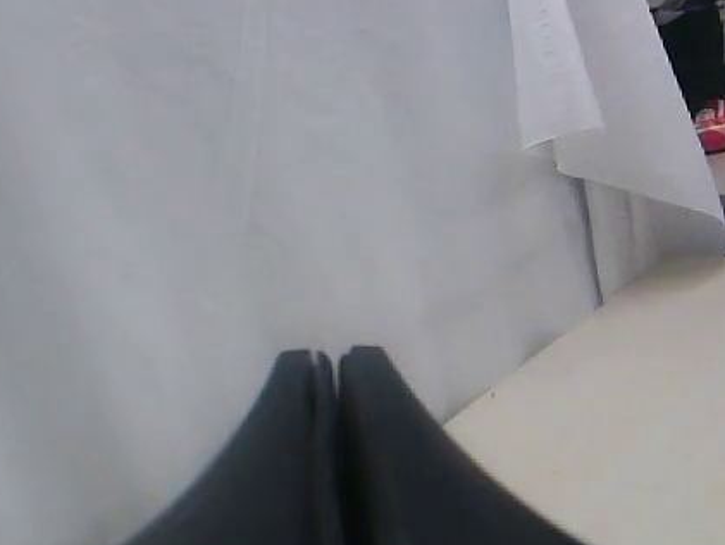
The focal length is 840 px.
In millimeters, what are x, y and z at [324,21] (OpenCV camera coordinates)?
(-39, -257, 855)

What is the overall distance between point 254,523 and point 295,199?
76.8 centimetres

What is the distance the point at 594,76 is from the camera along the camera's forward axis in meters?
1.15

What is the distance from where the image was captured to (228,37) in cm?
77.3

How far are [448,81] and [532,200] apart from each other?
0.704ft

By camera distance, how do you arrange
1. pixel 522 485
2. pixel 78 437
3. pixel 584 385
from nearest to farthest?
1. pixel 78 437
2. pixel 522 485
3. pixel 584 385

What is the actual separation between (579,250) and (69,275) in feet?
2.44

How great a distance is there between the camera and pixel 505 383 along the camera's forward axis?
1.04m

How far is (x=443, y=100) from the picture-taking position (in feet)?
3.23

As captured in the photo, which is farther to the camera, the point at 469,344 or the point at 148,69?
the point at 469,344

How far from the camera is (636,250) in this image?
1313 mm

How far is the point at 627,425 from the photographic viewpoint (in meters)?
0.88

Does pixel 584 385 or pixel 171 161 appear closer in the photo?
pixel 171 161

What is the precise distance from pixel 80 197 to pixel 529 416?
21.01 inches

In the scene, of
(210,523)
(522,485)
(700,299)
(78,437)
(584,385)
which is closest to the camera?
(210,523)

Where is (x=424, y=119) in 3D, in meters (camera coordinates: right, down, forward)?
(0.071, -0.174, 0.963)

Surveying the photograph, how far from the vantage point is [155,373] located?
28.87 inches

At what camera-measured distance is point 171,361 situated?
743mm

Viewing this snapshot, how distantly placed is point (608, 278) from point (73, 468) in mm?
834

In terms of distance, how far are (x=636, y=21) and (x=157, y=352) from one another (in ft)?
2.55

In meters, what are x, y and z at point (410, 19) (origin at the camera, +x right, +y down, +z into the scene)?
(0.054, -0.284, 0.944)

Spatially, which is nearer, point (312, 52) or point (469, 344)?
point (312, 52)

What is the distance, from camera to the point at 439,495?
0.261 feet
